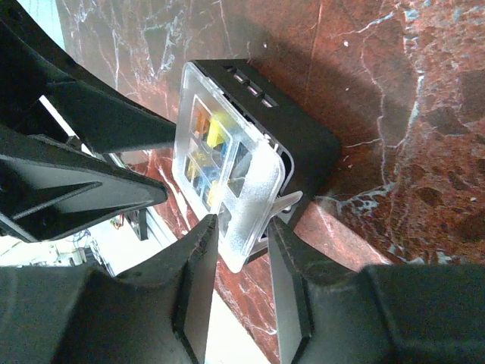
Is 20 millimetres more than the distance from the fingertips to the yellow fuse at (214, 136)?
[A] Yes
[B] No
B
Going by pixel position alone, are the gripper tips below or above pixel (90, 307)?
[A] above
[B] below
A
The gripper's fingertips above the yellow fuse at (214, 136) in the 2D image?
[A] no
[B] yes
A
